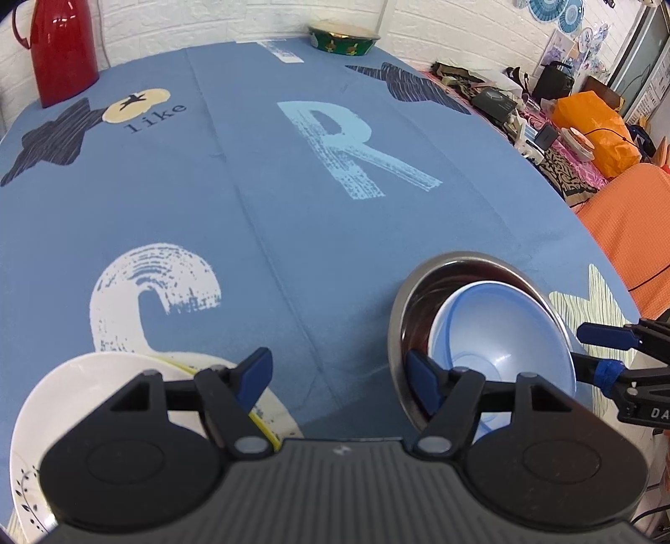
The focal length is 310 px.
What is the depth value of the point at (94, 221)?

0.20 meters.

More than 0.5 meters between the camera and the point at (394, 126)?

No.

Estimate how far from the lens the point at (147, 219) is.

0.22 meters.

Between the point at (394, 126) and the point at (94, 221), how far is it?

0.36 meters.

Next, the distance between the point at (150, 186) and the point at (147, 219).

0.04 meters.

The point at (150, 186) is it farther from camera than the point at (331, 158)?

No.

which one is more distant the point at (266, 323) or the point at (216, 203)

The point at (216, 203).

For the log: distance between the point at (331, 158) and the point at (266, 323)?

0.19 meters.

